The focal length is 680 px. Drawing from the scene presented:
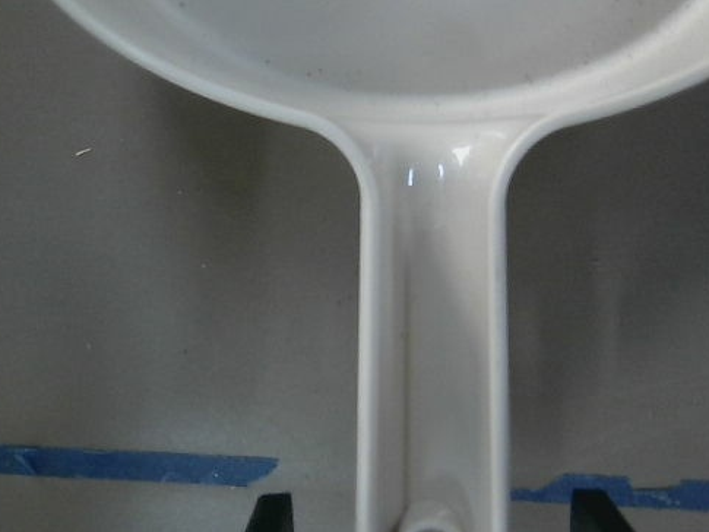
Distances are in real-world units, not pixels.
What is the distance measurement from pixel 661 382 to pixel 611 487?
3.7 centimetres

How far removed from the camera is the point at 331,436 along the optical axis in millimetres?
218

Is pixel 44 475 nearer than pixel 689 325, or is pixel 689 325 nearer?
pixel 689 325

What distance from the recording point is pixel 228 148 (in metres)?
0.21

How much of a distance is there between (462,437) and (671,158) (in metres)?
0.11

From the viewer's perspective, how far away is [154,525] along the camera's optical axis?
0.739 feet

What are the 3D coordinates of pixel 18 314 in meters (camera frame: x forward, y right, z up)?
(0.221, -0.108, -0.016)

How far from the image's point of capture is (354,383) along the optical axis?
8.50 inches

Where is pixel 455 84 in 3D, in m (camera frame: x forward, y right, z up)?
(0.199, 0.030, 0.053)

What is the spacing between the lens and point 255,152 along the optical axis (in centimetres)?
20.9

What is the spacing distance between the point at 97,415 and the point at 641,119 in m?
0.19

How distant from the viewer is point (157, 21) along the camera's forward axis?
0.19 meters

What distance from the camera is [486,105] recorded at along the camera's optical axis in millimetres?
193

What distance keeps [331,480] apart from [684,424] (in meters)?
0.11

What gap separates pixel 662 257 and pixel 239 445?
0.15 metres

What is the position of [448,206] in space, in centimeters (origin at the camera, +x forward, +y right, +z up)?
(14.9, 2.1, 1.3)

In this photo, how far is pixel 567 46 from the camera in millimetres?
194

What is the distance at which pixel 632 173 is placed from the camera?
201mm

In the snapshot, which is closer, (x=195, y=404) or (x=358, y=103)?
(x=358, y=103)

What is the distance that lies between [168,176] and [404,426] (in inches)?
4.39
